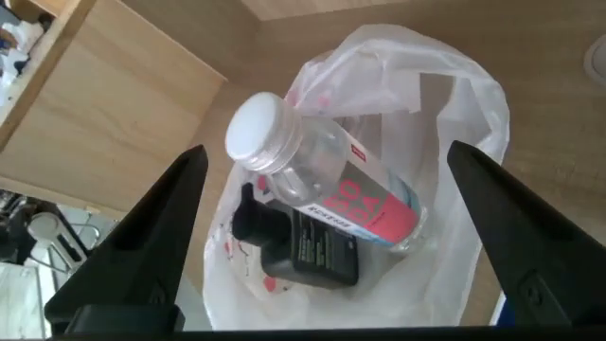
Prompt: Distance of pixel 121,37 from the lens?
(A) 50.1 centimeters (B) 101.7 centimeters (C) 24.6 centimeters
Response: (A)

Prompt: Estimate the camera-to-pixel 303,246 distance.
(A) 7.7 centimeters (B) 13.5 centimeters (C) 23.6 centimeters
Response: (C)

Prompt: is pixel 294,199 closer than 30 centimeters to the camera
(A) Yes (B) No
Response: (A)

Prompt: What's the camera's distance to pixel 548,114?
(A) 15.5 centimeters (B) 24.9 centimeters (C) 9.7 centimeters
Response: (B)

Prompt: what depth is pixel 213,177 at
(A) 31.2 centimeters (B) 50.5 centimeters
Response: (B)

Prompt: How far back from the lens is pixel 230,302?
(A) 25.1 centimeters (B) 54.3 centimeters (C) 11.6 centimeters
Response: (A)

